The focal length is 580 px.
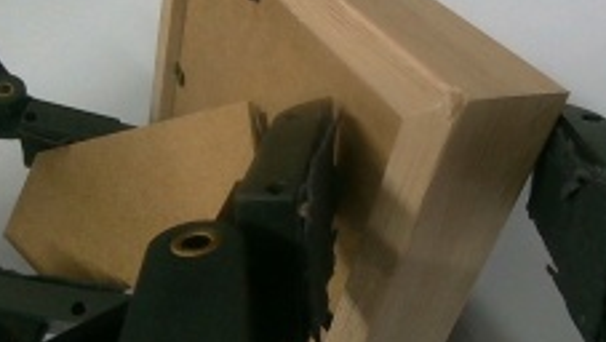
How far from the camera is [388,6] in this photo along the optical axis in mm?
92

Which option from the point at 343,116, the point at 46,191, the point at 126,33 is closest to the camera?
the point at 343,116

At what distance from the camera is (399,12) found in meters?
0.091

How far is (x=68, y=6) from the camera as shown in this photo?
1.227ft

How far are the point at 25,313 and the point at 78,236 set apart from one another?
23 millimetres

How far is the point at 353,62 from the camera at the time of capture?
86 mm

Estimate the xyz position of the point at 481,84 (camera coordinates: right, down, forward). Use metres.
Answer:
(0.025, -0.012, 0.077)

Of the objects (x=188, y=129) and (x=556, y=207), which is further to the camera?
(x=188, y=129)

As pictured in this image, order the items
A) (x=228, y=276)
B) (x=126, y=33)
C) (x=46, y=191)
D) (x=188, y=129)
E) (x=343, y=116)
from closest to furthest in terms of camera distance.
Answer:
(x=228, y=276) → (x=343, y=116) → (x=188, y=129) → (x=46, y=191) → (x=126, y=33)

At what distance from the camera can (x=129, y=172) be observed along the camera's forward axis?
5.78 inches

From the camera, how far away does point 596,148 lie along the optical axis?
0.250 feet

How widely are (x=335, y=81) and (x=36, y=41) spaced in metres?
0.320

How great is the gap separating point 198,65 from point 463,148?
107 millimetres

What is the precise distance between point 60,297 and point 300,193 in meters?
0.091

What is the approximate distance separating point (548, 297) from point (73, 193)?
0.128m

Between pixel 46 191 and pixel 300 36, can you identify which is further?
pixel 46 191

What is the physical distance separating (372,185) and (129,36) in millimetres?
262

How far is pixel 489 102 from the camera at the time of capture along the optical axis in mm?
75

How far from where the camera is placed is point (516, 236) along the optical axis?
0.166 m

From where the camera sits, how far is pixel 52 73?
0.338 m

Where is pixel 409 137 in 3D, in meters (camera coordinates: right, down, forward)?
(0.015, -0.005, 0.077)

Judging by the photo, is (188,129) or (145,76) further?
(145,76)

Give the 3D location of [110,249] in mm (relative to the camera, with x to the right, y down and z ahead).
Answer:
(-46, 19, 150)
